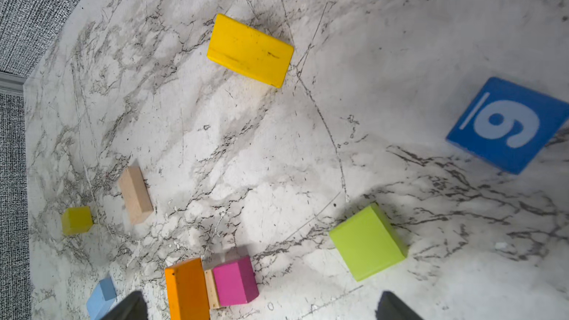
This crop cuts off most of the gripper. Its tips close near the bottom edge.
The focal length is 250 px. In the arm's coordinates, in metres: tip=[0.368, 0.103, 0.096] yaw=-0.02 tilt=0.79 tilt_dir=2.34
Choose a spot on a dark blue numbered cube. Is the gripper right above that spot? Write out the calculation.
Dark blue numbered cube: pixel (510, 124)
Where the gripper would land: (333, 255)
Gap right in the picture ≈ 0.084 m
Gap up in the picture ≈ 0.068 m
Picture right, in the arm's axes = (cos(yaw), sin(yaw)) = (cos(-0.02), sin(-0.02)) = (1.000, -0.020)
Picture up, in the arm's axes = (-sin(yaw), cos(yaw)) = (0.020, 1.000)
Move = gap right · picture right + gap up · picture up = 0.084 · (1.000, -0.020) + 0.068 · (0.020, 1.000) = (0.085, 0.066) m
Goal = tip + move = (0.368, 0.103) + (0.085, 0.066) = (0.453, 0.169) m
Distance to move = √(0.085² + 0.066²) = 0.108 m
Lined up (within 0.02 m)? 0.108 ≥ 0.02, so no
